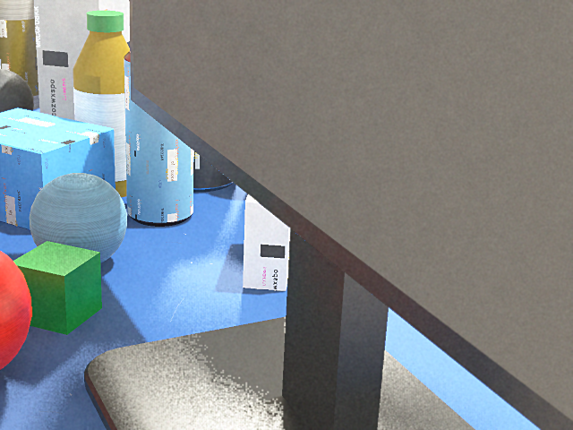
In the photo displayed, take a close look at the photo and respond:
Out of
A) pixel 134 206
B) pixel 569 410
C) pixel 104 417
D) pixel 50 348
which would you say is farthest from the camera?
pixel 134 206

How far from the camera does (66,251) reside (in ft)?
1.89

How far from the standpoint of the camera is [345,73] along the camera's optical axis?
36.4 centimetres

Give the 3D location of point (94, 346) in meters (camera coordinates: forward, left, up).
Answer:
(0.546, 0.114, -0.078)

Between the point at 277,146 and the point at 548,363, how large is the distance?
0.19 meters

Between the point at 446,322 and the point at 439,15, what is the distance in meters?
0.10

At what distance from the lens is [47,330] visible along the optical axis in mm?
562

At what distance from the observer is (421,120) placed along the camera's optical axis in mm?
321

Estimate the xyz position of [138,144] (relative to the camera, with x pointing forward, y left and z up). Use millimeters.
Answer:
(701, 113, 54)

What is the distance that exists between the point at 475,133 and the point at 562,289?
0.192ft

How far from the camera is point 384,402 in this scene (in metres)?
0.48

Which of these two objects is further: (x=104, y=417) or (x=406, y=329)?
(x=406, y=329)

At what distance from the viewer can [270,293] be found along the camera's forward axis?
2.044ft

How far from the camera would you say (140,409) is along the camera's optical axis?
468 mm

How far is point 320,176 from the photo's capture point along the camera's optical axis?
1.293 ft

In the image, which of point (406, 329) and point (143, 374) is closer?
point (143, 374)

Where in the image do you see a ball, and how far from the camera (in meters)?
(80,214), 0.609 meters

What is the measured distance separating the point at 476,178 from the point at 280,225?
1.050 ft
